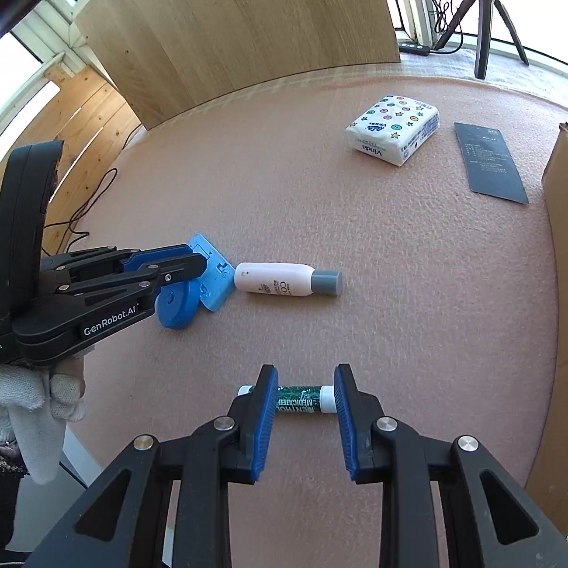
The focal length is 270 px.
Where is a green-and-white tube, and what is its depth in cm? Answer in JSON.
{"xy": [300, 399], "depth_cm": 14.4}
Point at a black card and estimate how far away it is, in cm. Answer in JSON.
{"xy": [490, 163], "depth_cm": 16.4}
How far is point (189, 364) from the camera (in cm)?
19.4
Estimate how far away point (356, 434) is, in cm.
7.5
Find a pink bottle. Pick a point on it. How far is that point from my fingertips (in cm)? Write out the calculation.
Where the fingertips would meet: at (308, 377), depth ≈ 12.9 cm
Pink bottle: at (278, 283), depth ≈ 17.0 cm
Forward = object depth - fingertip depth = 17.0 - 12.9 = 4.1 cm
Right of the fingertips ≈ -1.8 cm
Down from the fingertips ≈ -4.9 cm
Total distance = sqrt(forward^2 + right^2 + down^2) = sqrt(4.1^2 + (-1.8)^2 + (-4.9)^2) = 6.6 cm
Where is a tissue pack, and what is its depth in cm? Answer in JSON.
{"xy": [393, 129], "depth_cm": 17.1}
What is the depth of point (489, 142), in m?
0.170
